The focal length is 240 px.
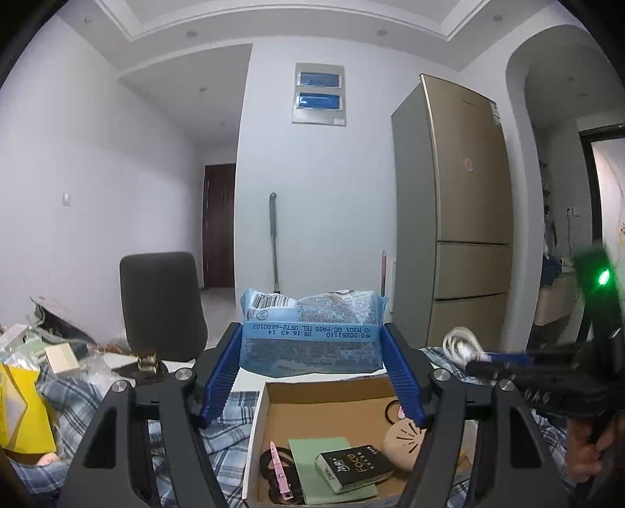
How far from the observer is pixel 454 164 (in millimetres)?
849

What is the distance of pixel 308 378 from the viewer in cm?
38.2

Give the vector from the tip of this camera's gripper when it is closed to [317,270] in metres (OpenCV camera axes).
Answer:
(0.030, 0.004, 1.242)

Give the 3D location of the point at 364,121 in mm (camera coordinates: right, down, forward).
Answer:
(325, -886, 1286)

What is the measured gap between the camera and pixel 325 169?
1311mm

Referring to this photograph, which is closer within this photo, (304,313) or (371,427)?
(304,313)

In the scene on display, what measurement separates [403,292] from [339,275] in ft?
1.25

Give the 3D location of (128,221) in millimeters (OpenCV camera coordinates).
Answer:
(-1757, -405, 1770)

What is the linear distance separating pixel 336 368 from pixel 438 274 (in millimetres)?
959

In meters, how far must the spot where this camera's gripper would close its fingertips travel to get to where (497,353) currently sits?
0.19

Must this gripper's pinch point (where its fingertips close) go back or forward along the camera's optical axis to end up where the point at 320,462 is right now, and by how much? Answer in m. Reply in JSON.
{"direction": "forward", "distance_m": 0.038}

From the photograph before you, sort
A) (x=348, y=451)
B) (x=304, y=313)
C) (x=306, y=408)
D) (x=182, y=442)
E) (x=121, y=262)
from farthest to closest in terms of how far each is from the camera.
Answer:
(x=121, y=262) > (x=306, y=408) > (x=348, y=451) > (x=304, y=313) > (x=182, y=442)

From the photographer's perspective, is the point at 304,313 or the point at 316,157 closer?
the point at 304,313

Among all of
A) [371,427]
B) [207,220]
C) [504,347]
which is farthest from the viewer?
[207,220]

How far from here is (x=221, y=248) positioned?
385.1 centimetres

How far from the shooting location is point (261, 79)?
1.20 m

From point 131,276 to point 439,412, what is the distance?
3.369ft

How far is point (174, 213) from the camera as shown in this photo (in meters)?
2.79

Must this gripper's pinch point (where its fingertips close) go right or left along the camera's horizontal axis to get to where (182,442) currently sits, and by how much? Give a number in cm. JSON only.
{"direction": "left", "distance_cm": 3.5}

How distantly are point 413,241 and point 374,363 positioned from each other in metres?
1.17

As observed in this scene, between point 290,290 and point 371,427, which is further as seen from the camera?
point 290,290

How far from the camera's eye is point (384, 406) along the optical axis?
0.28 meters

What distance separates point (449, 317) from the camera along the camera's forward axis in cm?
93.7

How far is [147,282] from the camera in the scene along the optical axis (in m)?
0.79

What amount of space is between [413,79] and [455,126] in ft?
2.81

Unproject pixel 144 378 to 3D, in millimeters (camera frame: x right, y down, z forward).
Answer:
(-287, 195, 300)

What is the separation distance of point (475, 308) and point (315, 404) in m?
1.01
